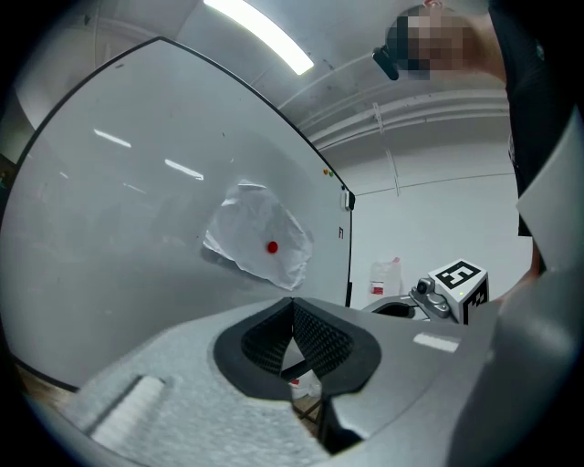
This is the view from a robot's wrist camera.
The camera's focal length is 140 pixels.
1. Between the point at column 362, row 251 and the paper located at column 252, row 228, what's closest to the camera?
the paper located at column 252, row 228
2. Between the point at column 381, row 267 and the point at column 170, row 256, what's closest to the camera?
the point at column 170, row 256
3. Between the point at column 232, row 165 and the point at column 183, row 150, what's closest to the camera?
the point at column 183, row 150
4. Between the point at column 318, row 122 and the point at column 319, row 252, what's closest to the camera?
the point at column 319, row 252
